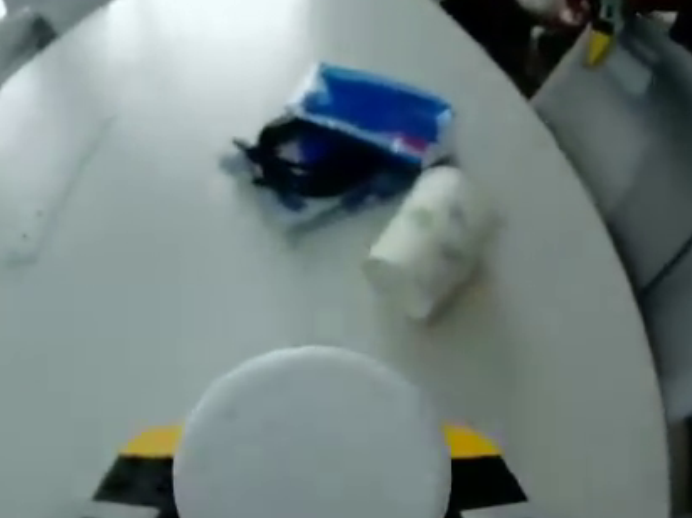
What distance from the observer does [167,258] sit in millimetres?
251

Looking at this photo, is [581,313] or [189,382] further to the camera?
[581,313]

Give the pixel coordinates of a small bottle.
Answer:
[310, 473]

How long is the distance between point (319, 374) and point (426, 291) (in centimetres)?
13.3

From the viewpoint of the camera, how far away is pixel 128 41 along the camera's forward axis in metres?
0.56

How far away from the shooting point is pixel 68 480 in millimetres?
146

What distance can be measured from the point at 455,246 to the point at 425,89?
0.978 feet

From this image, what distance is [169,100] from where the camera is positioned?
39.0cm

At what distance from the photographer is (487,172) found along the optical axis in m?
0.33

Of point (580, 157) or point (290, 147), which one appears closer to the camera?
point (290, 147)

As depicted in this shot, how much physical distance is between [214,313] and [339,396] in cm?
17.8

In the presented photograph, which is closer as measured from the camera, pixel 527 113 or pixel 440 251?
pixel 440 251

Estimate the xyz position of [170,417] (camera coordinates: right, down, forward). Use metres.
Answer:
(-0.105, 0.097, 0.184)

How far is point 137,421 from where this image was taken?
0.18 meters

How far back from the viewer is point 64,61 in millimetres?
547

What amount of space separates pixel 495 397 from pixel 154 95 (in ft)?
1.68

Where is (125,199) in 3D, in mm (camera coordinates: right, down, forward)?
(-204, -59, 286)

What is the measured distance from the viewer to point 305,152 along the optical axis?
30.3cm
